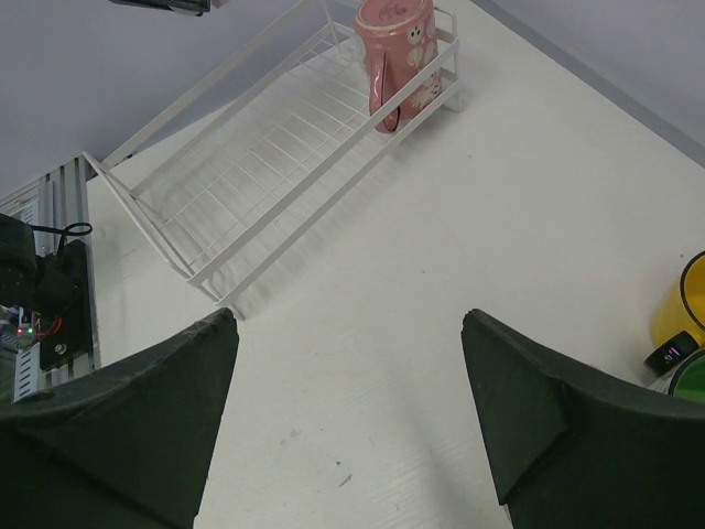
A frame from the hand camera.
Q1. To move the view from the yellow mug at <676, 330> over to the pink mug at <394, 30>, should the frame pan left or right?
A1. Left

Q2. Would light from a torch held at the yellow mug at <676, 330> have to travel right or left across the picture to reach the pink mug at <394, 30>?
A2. Left

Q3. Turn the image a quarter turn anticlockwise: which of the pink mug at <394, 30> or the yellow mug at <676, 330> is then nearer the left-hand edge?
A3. The pink mug

